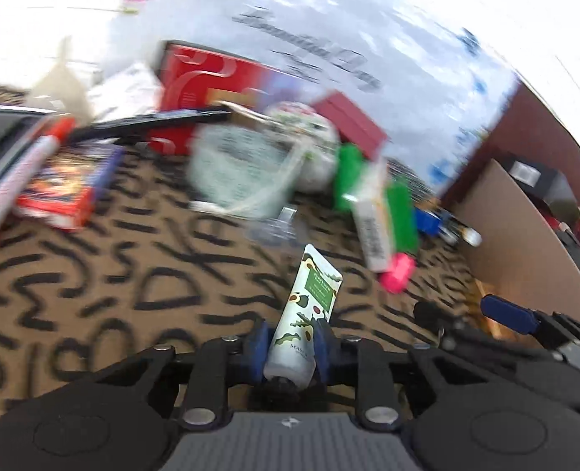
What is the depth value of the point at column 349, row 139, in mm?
roughly 272 millimetres
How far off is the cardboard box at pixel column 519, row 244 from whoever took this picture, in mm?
roughly 266 millimetres
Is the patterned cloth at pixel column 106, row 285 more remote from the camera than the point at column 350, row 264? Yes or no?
no
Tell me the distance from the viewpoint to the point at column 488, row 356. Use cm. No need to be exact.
roughly 13 centimetres
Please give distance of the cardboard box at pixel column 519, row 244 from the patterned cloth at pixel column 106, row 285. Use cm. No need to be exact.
roughly 37 centimetres
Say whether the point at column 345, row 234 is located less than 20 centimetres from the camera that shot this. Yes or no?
no
